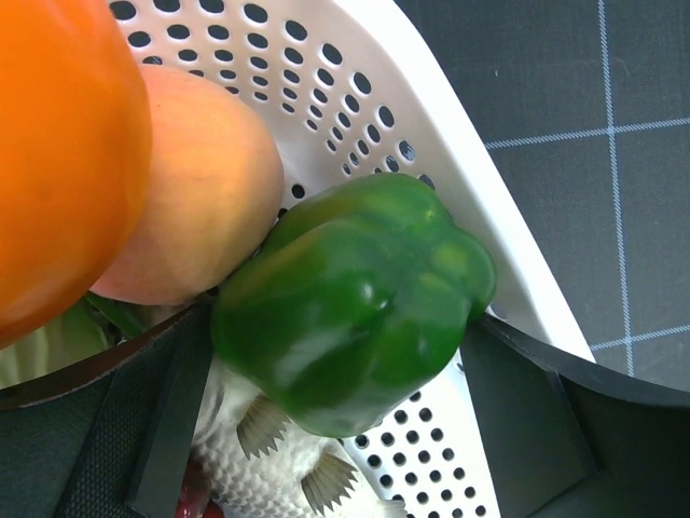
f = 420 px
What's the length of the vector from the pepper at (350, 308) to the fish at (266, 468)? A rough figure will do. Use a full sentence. The vector from the pepper at (350, 308) to the fish at (266, 468) has a length of 89 mm.
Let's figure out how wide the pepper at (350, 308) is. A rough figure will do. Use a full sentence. The width across the pepper at (350, 308) works out to 73 mm.
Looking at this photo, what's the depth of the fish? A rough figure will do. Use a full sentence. The z-distance from the camera to the fish is 153 mm.
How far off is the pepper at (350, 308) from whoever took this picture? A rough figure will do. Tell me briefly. The pepper at (350, 308) is at a depth of 99 mm.
